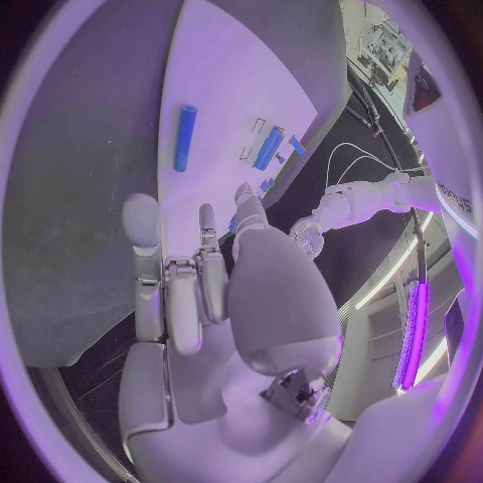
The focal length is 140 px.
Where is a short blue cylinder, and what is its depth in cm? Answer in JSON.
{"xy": [186, 113], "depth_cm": 8.2}
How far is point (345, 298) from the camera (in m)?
0.97
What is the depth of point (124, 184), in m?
0.10
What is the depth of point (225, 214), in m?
0.34
